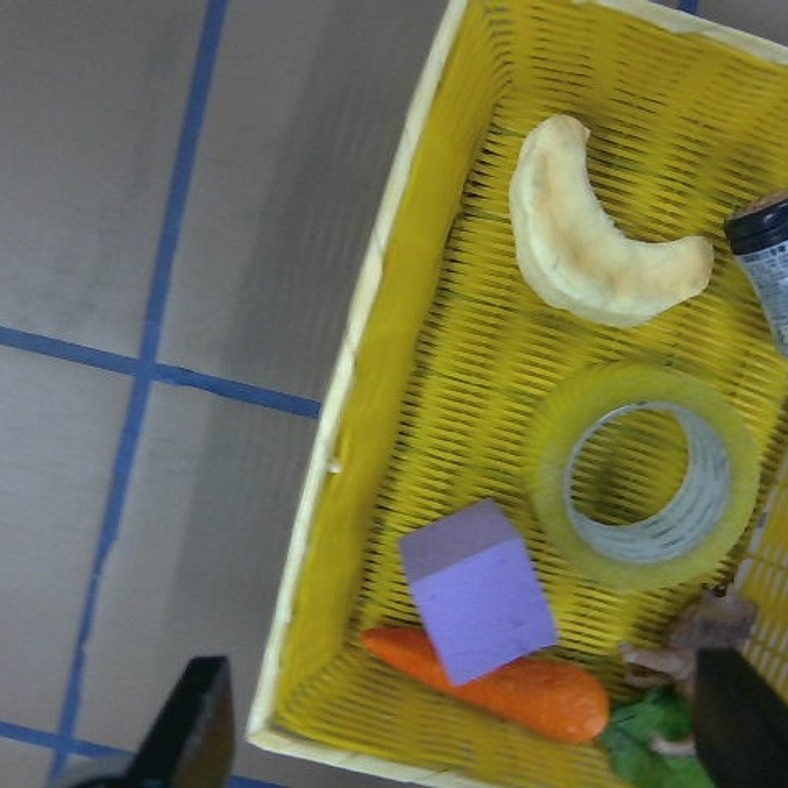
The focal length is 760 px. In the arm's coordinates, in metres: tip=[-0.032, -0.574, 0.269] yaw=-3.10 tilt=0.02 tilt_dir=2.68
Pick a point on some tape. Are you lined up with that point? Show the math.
Tape: pixel (673, 545)
Where the gripper would land: (421, 449)
Error right in the image ≈ 0.125 m
Error up in the image ≈ -0.045 m
Image right, in the arm's axes = (cos(yaw), sin(yaw)) = (cos(-3.10), sin(-3.10)) = (-0.999, -0.042)
Image up, in the arm's axes = (-sin(yaw), cos(yaw)) = (0.042, -0.999)
Move = error right × image right + error up × image up = 0.125 × (-0.999, -0.042) + (-0.045) × (0.042, -0.999) = (-0.127, 0.040) m
Goal = tip + move = (-0.032, -0.574) + (-0.127, 0.040) = (-0.159, -0.534) m
Length of the move = √((-0.127)² + 0.040²) = 0.133 m
Lined up (within 0.02 m)? 0.133 ≥ 0.02, so no
